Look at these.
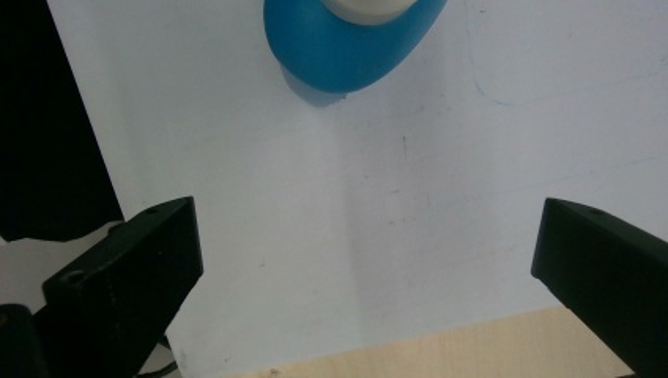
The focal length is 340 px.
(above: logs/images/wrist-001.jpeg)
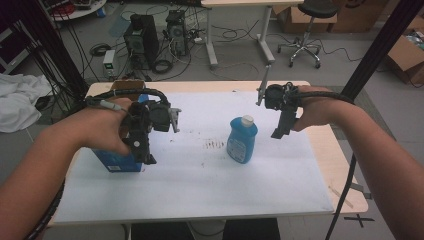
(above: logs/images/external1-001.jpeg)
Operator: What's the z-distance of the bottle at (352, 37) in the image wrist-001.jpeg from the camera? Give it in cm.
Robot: Approx. 10.2 cm.
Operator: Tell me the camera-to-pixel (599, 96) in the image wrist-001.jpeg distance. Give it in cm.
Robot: Approx. 27.7 cm.
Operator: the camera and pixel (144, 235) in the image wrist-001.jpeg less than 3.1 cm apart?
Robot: No.
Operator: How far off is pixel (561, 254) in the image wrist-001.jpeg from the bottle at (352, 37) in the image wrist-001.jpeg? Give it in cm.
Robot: Approx. 8.2 cm.
